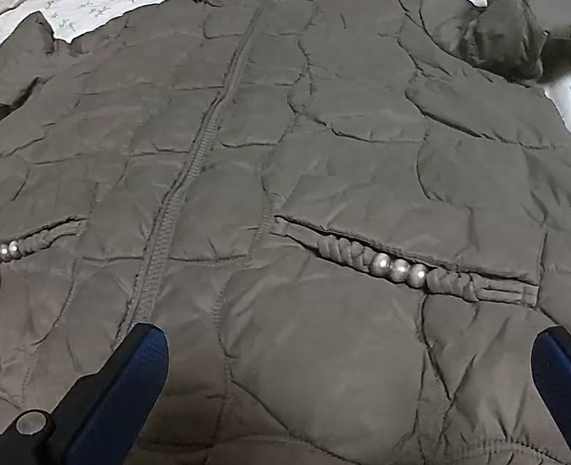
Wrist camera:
Checking: how far is the spot at (504,225) from my camera right now?
Answer:
215 millimeters
Checking: how far is the spot at (220,70) from my camera right now?
Answer:
387 millimeters
Checking: how far is the spot at (169,192) from my camera right now?
Answer:
276 millimeters
